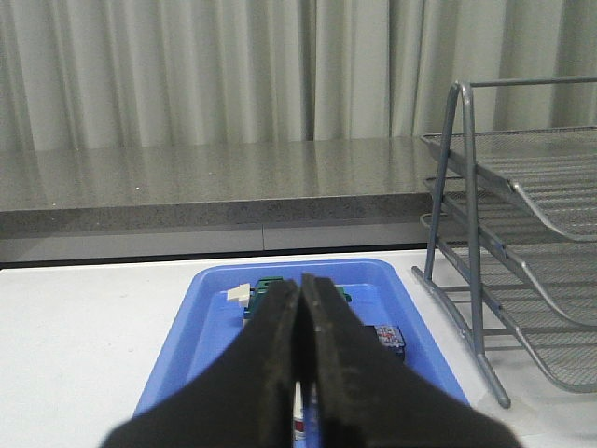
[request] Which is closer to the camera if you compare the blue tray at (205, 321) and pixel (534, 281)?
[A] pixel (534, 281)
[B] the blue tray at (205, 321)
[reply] [A] pixel (534, 281)
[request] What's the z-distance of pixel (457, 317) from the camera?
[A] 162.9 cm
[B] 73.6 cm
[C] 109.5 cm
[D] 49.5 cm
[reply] [D] 49.5 cm
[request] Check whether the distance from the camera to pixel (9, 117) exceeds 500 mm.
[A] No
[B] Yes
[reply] [B] Yes
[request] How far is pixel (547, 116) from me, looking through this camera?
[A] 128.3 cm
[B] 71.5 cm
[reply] [A] 128.3 cm
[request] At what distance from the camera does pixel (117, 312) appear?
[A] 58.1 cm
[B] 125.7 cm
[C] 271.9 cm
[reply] [A] 58.1 cm
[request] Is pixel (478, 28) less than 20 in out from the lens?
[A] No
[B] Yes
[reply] [A] No
